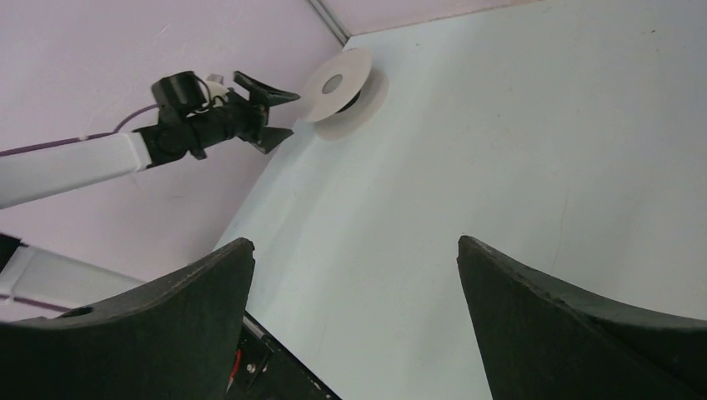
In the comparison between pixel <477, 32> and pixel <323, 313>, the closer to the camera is pixel <323, 313>.
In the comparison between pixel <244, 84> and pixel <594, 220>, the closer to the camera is pixel <594, 220>.
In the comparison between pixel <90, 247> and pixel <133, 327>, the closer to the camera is pixel <133, 327>.
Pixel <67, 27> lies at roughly 627mm from the camera.
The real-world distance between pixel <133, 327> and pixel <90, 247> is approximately 818mm.
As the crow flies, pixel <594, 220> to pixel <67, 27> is 872mm.
